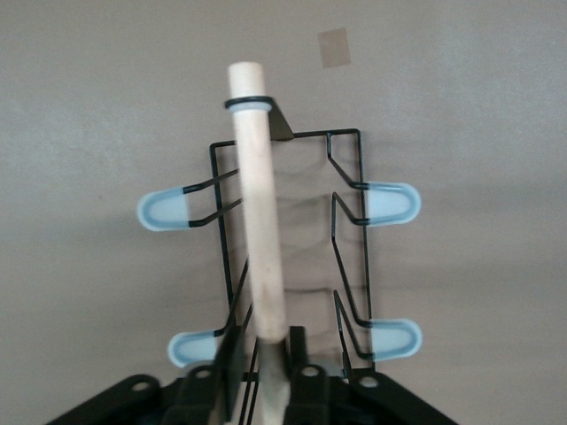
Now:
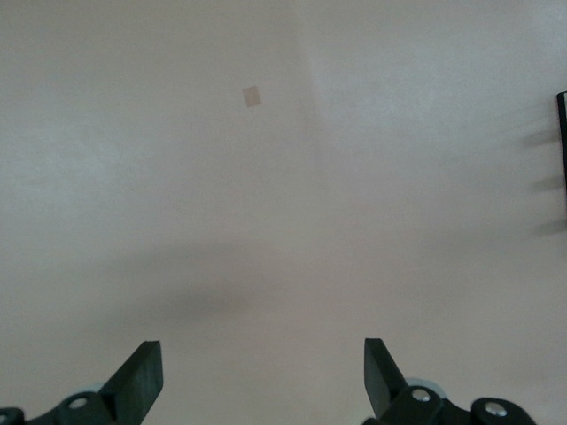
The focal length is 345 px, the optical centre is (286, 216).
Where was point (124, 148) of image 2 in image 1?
[92, 122]
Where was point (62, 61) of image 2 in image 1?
out of view
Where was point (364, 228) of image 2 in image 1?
[510, 316]
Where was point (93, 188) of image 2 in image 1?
[34, 187]
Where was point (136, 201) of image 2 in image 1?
[106, 218]
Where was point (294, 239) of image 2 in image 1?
[377, 319]
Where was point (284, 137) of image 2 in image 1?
[386, 132]
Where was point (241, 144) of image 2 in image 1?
[303, 137]
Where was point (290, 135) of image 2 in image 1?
[397, 130]
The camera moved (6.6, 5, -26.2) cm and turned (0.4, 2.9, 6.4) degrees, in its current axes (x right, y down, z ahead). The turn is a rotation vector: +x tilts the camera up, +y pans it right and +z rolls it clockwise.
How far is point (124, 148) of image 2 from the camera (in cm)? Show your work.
Match in image 1: (92, 122)
Lens distortion: small
With the camera's turn undone = (92, 122) rotated by (-0.4, -2.9, -6.4) degrees = (59, 146)
Shift in x = 59 - 124 = -65 px
Pixels from centre = 59 - 286 = -227 px
Depth = (focal length × move right - pixels from centre × move ahead) / shift = (345 × 6.6 - (-227) × (-26.2)) / (-65) = (2277 - 5947.4) / (-65) = -3670.4 / (-65) = 56.5 cm
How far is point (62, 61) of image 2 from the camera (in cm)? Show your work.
Match in image 1: out of view, so can't triangulate
Estimated depth ≈ 54.8 cm
